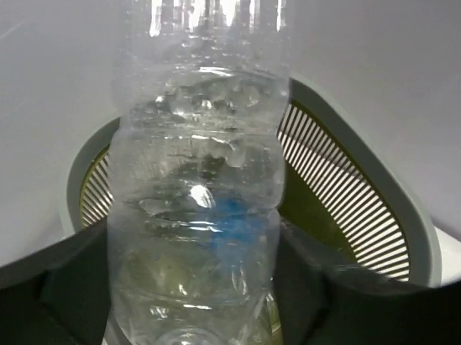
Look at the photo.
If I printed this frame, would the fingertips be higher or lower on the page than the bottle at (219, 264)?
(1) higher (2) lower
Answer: 1
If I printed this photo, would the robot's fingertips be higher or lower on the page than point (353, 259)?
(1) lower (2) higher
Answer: 2
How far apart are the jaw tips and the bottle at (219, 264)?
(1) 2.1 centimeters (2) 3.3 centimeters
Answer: 2
